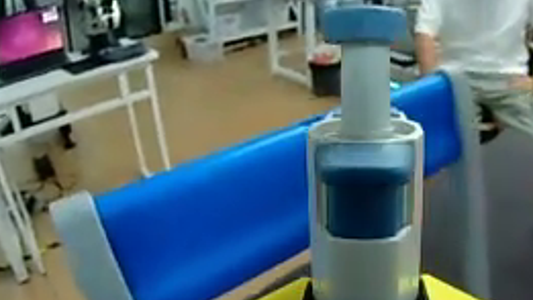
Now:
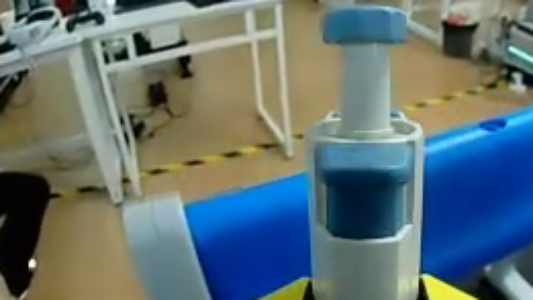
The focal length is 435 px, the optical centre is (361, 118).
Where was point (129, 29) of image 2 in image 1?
[11, 102]
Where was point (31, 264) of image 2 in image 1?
out of view
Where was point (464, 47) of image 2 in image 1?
[333, 85]
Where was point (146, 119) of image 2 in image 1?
[36, 194]
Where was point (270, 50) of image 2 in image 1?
[146, 110]
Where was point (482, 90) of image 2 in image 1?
hidden
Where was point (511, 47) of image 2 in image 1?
hidden
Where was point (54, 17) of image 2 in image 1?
out of view
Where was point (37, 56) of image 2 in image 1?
out of view
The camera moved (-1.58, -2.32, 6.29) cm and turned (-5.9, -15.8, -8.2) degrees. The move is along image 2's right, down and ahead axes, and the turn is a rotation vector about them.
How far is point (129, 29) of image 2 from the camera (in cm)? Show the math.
In image 1: (11, 102)
Lens distortion: too large to triangulate
Depth ≈ 134.2 cm
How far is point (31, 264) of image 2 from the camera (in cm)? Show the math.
In image 1: out of view, so can't triangulate
Depth ≈ 119.5 cm
